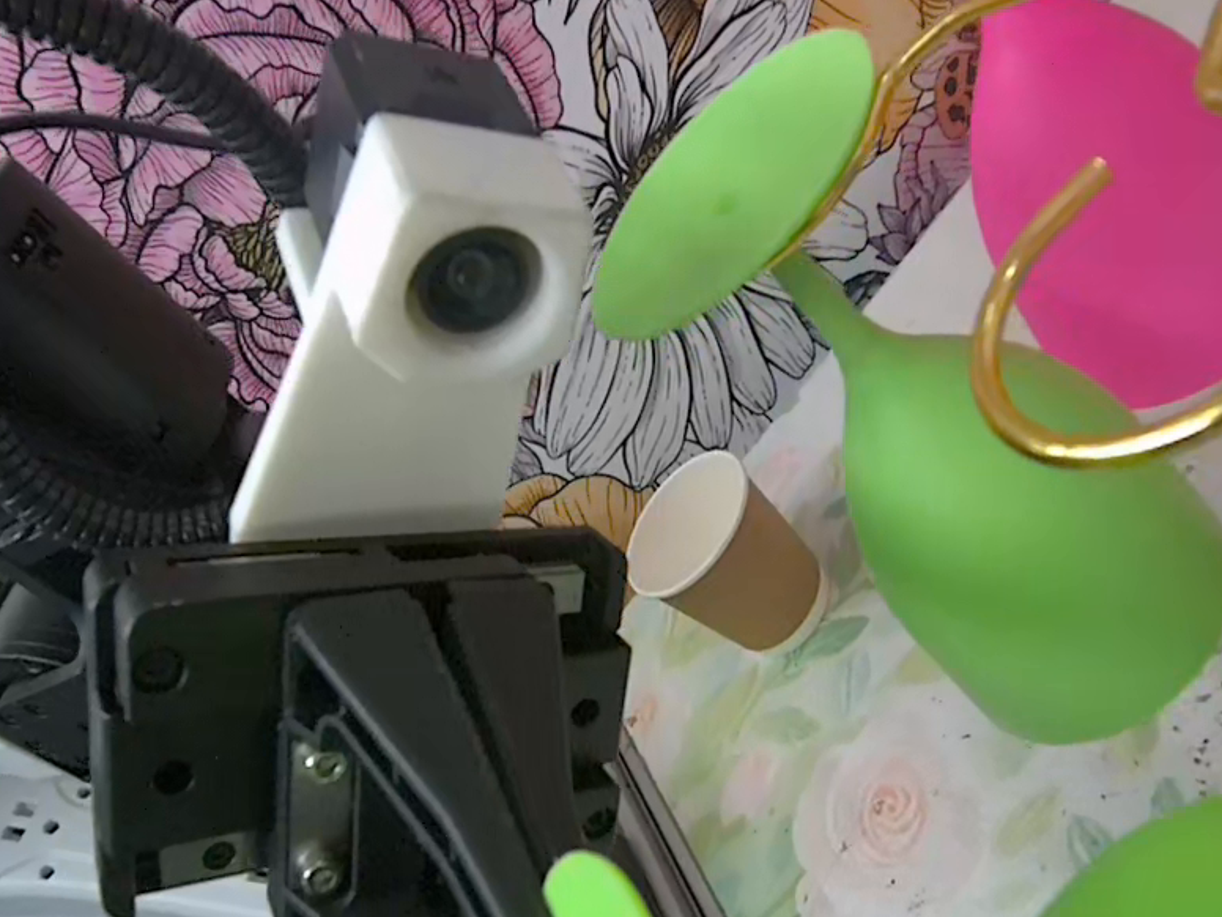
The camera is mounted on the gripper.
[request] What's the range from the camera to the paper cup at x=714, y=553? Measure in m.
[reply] 0.546 meters.
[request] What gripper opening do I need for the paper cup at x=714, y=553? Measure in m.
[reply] 0.074 meters.
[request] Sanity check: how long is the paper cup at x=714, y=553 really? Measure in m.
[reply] 0.109 meters.
